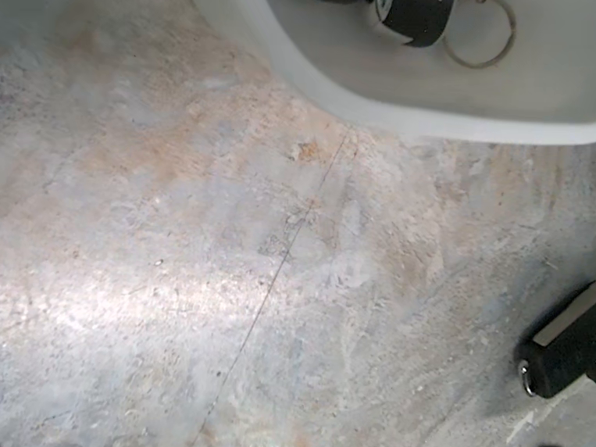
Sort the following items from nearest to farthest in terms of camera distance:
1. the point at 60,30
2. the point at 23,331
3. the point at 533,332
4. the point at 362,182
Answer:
the point at 60,30, the point at 23,331, the point at 362,182, the point at 533,332

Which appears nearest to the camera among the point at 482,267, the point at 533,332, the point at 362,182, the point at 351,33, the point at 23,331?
the point at 23,331

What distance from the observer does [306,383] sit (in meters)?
0.217

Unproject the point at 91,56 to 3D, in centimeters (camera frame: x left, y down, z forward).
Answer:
(5.7, -4.3, 13.7)

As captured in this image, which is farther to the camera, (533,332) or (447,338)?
(533,332)

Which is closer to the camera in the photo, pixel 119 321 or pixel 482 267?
pixel 119 321

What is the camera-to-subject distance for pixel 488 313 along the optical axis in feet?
0.856

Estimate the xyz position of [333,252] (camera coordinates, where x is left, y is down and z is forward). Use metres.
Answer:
(-0.012, 0.010, 0.202)

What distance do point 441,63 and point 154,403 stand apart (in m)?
0.153

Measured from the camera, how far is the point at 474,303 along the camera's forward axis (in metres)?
0.254

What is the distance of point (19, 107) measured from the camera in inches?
5.22

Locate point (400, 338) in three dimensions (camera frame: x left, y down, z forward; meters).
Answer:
(-0.043, 0.045, 0.236)

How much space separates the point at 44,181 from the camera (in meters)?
0.142

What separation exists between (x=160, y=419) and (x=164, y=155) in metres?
0.088

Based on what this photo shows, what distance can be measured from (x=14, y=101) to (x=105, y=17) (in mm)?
32

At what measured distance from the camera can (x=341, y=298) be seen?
212 mm

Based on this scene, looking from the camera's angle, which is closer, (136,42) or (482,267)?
(136,42)

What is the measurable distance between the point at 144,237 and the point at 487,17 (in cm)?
14.1

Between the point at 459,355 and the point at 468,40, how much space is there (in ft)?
0.453

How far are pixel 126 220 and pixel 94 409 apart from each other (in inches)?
2.40

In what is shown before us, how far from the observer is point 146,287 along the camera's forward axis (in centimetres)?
16.8

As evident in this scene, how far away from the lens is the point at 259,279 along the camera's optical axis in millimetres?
189

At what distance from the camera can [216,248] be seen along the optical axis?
176 millimetres
